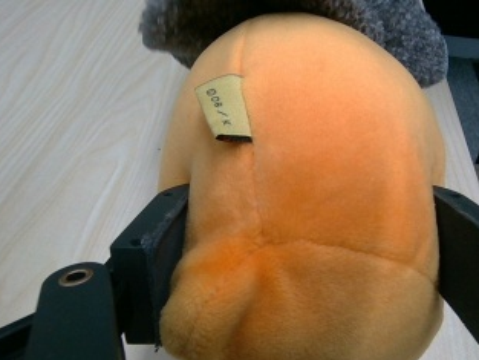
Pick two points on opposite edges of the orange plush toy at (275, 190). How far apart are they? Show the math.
True span ≈ 5.9 cm
Opposite edges: (190, 190), (432, 190)
Span in pixels = 432 − 190 = 242 px
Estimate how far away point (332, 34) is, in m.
0.084
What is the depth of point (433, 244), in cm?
8.0
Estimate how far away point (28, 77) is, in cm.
28.2
